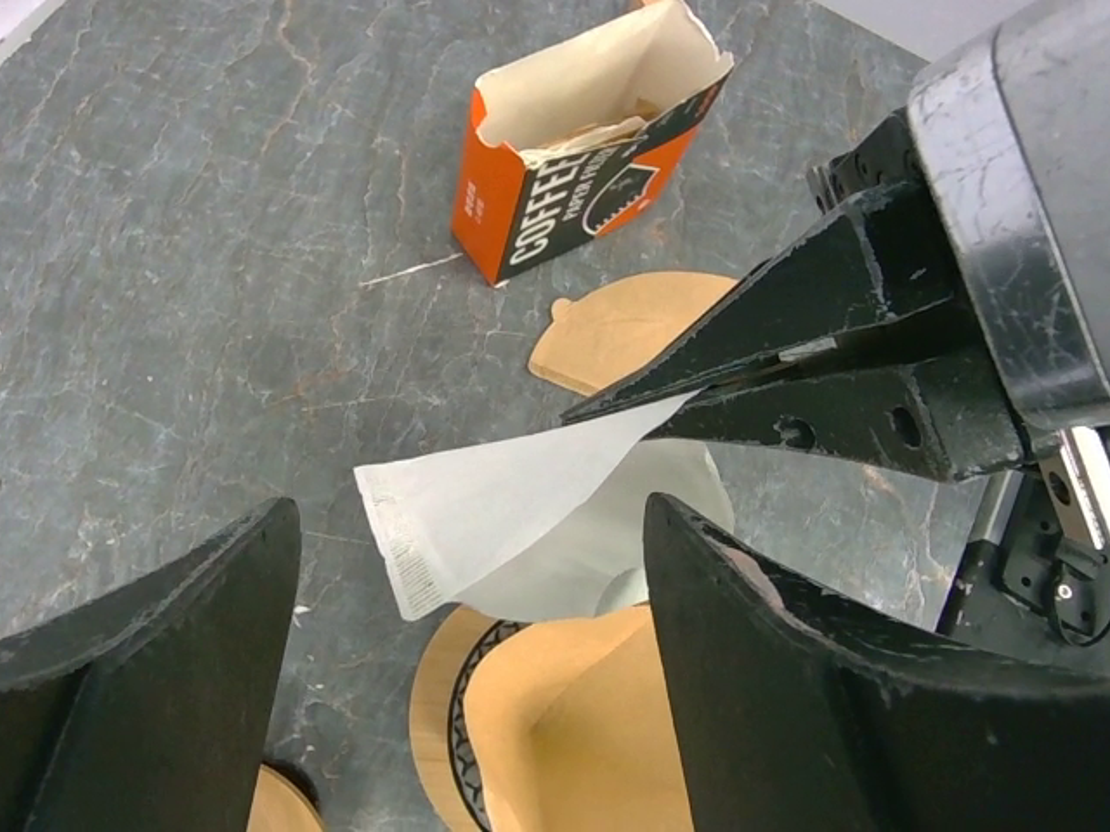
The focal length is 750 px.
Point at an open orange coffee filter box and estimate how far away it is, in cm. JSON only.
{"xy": [581, 156], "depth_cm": 37.7}
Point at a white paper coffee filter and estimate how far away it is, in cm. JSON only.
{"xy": [512, 512], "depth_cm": 19.2}
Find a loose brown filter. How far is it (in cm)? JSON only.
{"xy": [616, 330], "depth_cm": 48.3}
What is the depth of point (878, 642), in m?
0.078
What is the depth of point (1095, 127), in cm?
9.3
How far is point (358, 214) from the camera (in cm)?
49.0
